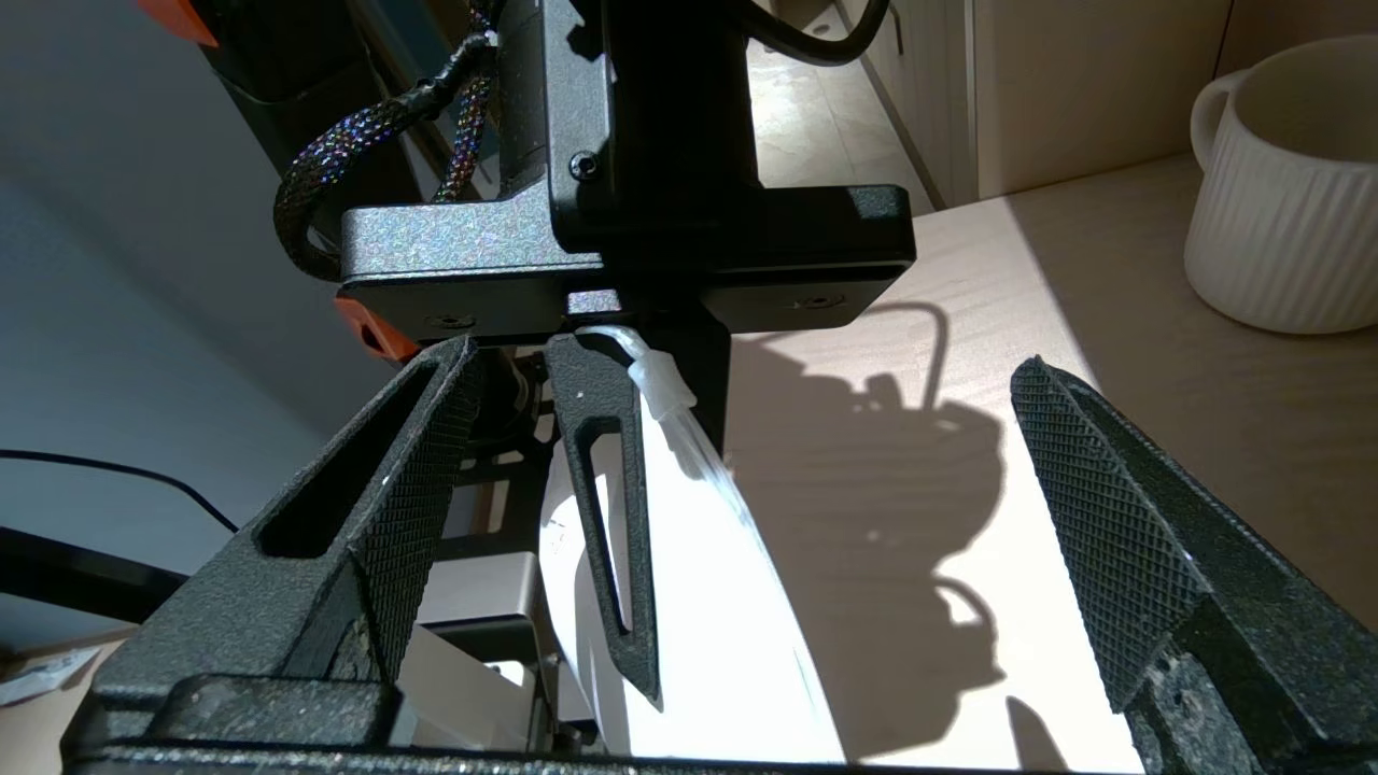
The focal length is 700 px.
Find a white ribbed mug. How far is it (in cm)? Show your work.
Location: (1282, 215)
Endpoints: (1280, 52), (1280, 333)
Apparent size = 333 - 52 = 281 px
True size ≈ 12.4 cm
Distance from the camera = focal length * true size / apparent size = 700 * 12.4 / 281 = 30.9 cm
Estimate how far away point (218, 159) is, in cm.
86.0
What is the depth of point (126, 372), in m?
0.885
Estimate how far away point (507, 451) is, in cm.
64.9
